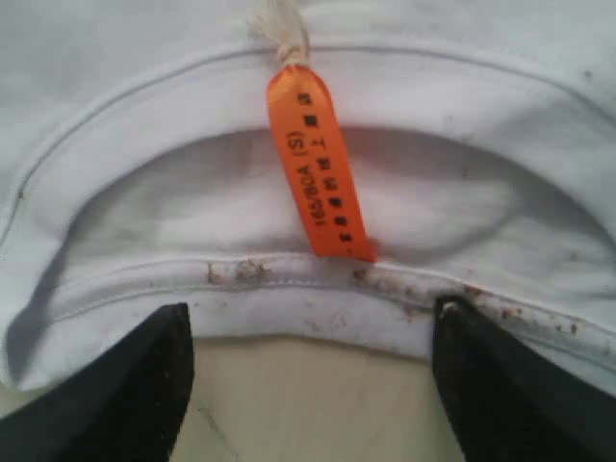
In the gripper's forward direction, the gap from the tips to the collar @ <288, 290> measures 0.9 centimeters.
The lateral and vertical move bringing the gripper in line with the collar @ <288, 290> is 0.6 centimeters to the left and 0.8 centimeters up.
Straight-line range from the fingertips to the orange neck tag @ <318, 164>: 4.5 centimeters.
